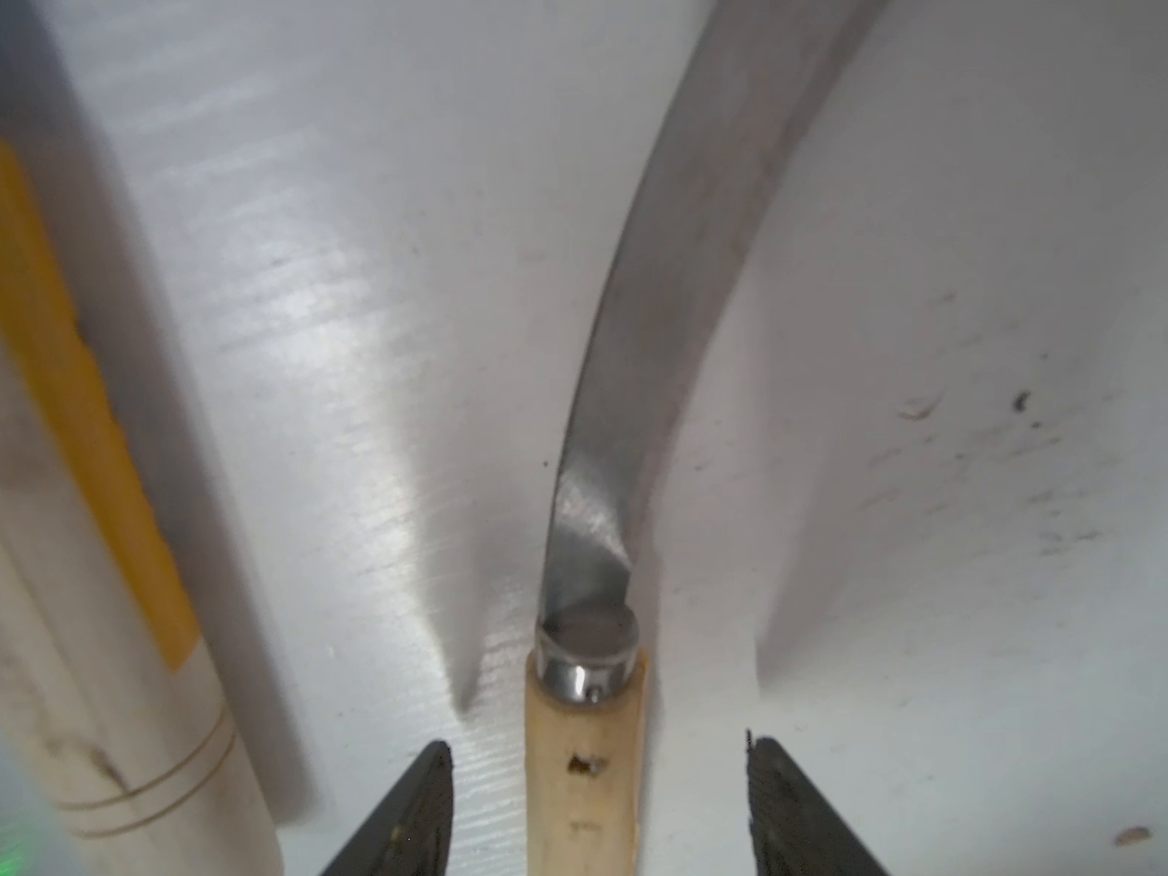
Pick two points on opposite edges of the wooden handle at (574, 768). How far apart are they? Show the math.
Real span ≈ 2.0 cm
Edges: (526, 768), (641, 768)
Apparent span = 641 − 526 = 115 px
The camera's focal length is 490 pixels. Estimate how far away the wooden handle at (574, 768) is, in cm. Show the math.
Depth = focal length × real span ÷ apparent span = 490 × 2.0 ÷ 115 = 8.5 cm
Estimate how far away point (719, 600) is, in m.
0.096
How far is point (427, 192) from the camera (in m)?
0.063
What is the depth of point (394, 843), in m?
0.069
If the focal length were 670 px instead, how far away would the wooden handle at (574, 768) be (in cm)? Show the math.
Depth = focal length × real span ÷ apparent span = 670 × 2.0 ÷ 115 = 11.7 cm
